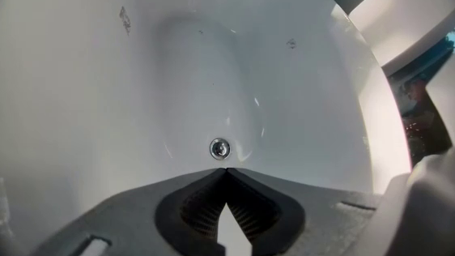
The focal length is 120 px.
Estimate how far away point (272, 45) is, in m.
0.442
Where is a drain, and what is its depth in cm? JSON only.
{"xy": [220, 147], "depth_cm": 37.6}
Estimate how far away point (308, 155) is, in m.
0.310
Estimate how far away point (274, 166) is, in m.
0.364
